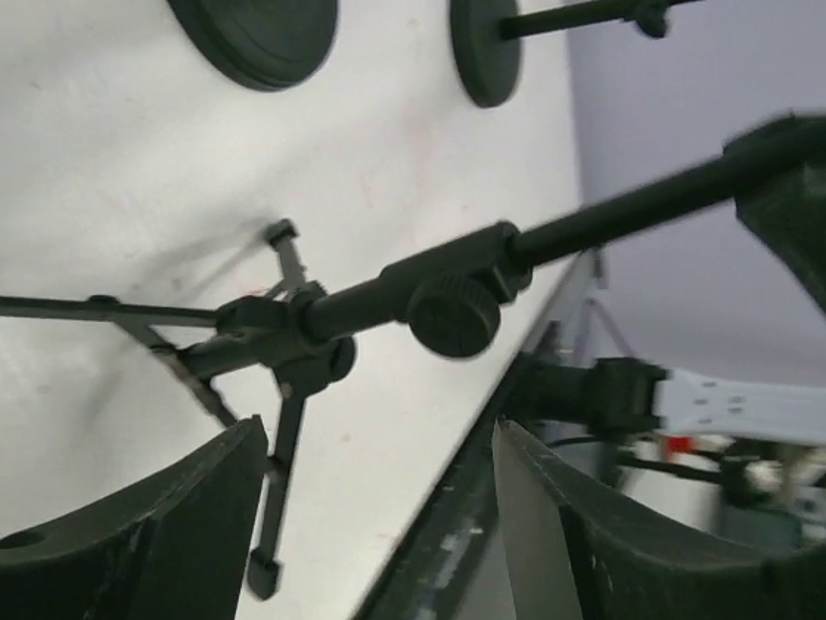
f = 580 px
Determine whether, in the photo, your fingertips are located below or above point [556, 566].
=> Above.
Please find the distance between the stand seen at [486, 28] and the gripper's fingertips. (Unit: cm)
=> About 41.7 centimetres.
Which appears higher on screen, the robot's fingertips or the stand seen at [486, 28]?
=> The stand seen at [486, 28].
